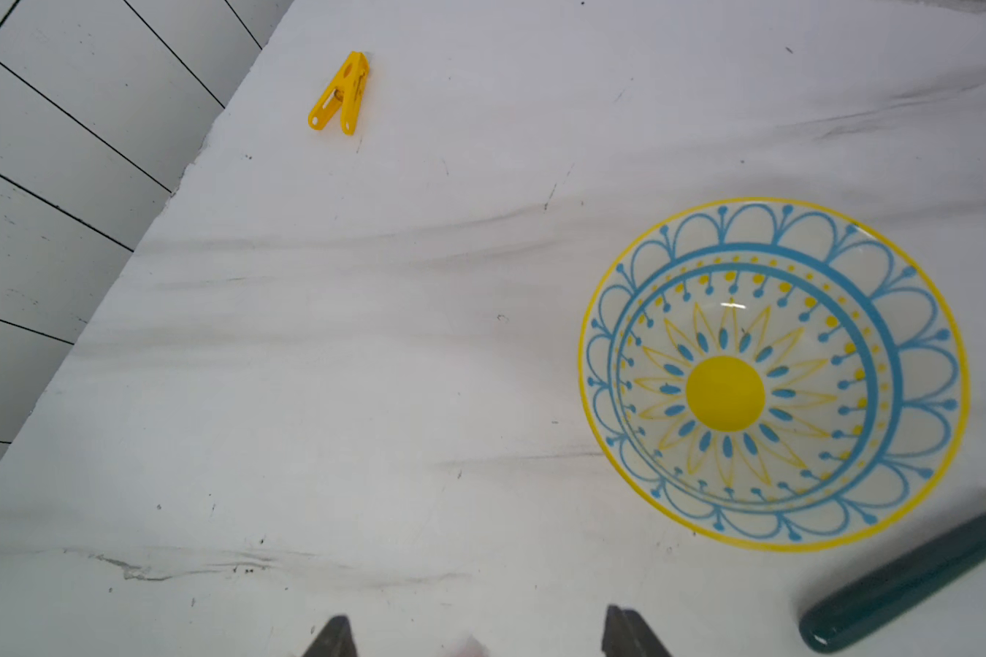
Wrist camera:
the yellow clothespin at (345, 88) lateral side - left
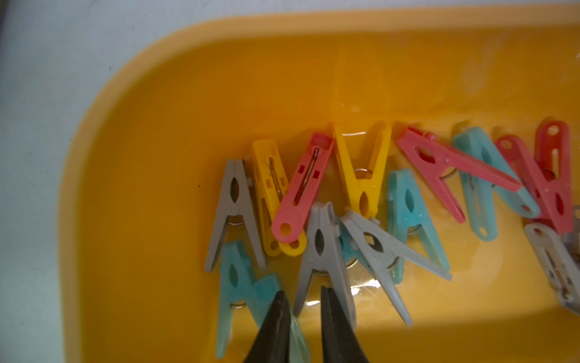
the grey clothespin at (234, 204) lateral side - left
